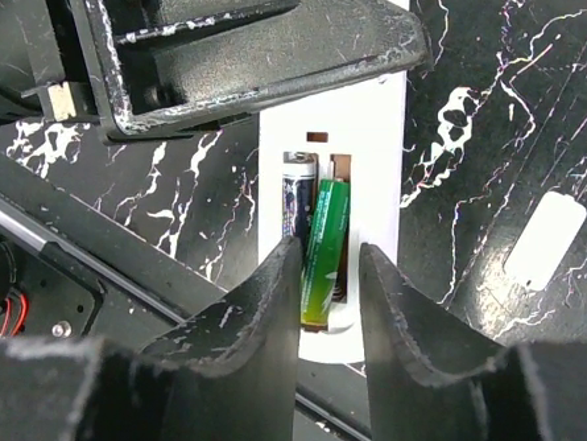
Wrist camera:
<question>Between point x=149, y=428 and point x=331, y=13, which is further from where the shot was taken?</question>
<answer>point x=331, y=13</answer>
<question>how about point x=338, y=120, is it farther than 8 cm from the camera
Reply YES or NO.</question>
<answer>YES</answer>
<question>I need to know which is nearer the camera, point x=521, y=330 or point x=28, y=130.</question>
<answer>point x=521, y=330</answer>
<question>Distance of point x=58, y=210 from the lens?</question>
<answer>43.9 cm</answer>
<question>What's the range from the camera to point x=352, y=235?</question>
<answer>15.5 cm</answer>
